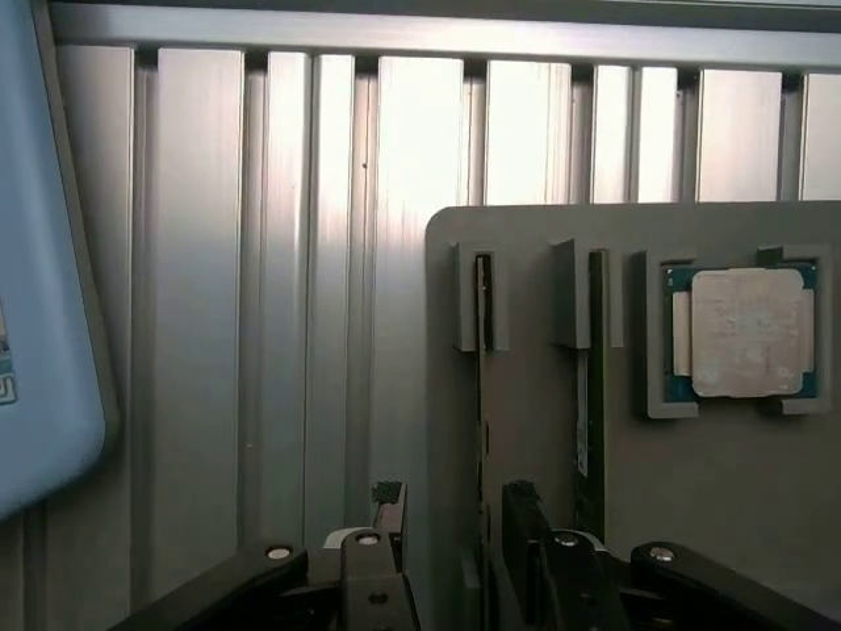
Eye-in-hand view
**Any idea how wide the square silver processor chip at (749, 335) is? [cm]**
3.8 cm

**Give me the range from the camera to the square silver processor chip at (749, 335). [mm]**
172 mm

